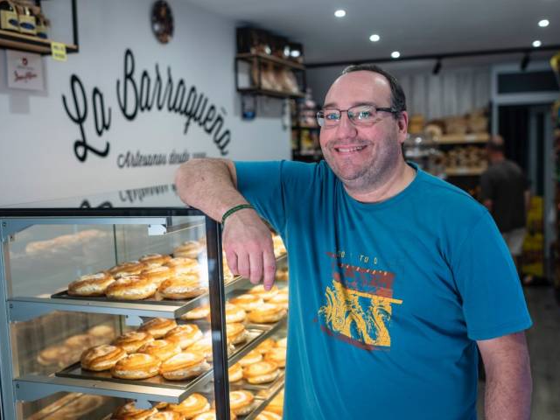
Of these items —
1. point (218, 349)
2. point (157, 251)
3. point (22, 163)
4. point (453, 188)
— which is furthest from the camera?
point (22, 163)

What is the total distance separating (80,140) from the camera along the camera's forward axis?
3335 mm

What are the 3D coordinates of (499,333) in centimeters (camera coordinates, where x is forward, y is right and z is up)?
(135, 52, -29)

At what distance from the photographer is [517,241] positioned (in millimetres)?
6320

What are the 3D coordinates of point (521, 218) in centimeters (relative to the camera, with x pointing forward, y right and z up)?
(623, 263, -9)

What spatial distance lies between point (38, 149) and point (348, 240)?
2.10 metres

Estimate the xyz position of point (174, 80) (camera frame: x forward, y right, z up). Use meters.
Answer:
(4.32, -0.79, 0.98)

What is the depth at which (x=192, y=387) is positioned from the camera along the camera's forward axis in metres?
1.92

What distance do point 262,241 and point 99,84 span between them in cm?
257

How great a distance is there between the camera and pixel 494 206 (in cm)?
613

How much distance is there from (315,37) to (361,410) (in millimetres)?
5099

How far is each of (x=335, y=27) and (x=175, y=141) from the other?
220cm

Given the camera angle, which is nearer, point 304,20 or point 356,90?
point 356,90

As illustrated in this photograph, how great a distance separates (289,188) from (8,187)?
67.2 inches

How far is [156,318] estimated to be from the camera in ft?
6.92

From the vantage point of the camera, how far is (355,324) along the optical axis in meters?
1.53

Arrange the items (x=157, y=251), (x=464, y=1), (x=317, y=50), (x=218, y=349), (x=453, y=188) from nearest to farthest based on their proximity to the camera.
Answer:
(x=453, y=188) < (x=218, y=349) < (x=157, y=251) < (x=464, y=1) < (x=317, y=50)

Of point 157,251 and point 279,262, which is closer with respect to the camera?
point 157,251

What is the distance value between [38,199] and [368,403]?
217 centimetres

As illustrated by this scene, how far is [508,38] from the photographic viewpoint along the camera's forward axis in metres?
6.39

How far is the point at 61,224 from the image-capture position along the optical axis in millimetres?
2093

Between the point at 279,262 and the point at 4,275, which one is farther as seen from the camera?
the point at 279,262

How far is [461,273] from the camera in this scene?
4.58 feet
